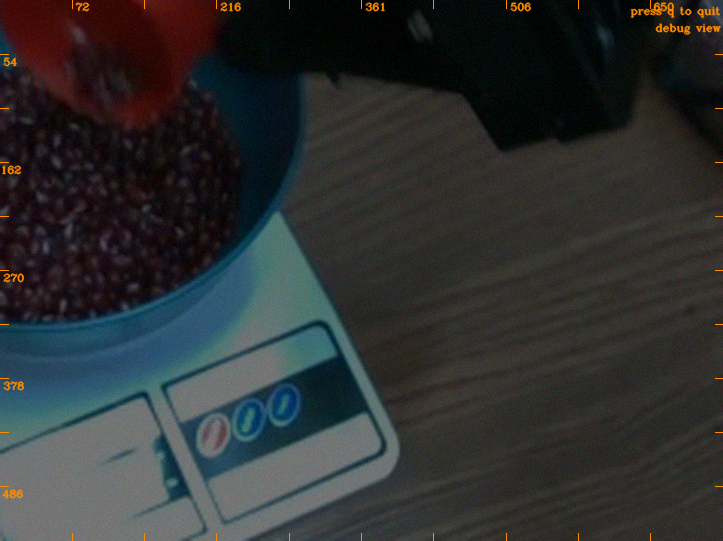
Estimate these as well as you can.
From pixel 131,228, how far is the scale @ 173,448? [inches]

about 3.2 inches

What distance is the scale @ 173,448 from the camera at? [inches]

about 13.6 inches

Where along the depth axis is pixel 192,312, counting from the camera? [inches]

about 14.4 inches

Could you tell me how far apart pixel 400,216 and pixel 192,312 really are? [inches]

about 4.3 inches

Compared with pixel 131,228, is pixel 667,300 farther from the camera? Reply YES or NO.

YES

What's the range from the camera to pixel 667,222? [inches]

about 17.9 inches

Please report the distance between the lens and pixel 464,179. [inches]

about 17.5 inches

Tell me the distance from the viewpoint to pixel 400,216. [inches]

about 16.9 inches

